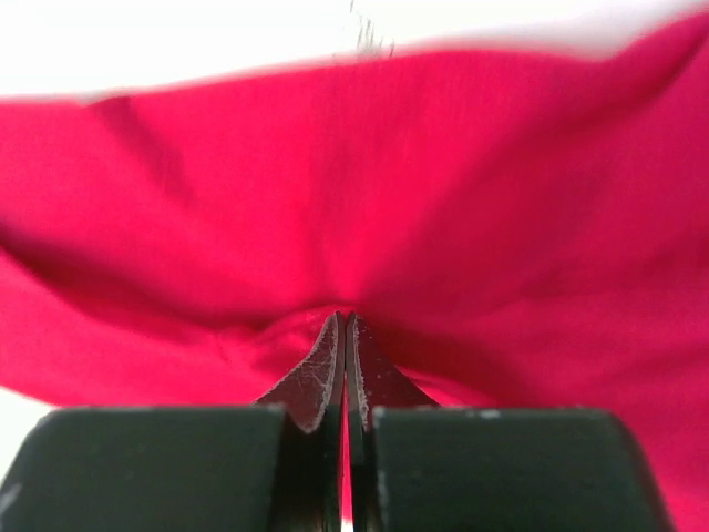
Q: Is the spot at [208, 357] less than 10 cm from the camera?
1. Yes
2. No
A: 2. No
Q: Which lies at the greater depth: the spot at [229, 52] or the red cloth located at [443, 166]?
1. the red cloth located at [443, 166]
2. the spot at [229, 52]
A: 2. the spot at [229, 52]
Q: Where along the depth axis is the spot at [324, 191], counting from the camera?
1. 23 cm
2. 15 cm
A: 2. 15 cm
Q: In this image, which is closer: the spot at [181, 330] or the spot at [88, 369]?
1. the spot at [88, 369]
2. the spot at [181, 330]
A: 2. the spot at [181, 330]
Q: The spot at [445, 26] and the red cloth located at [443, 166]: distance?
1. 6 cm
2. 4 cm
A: 2. 4 cm
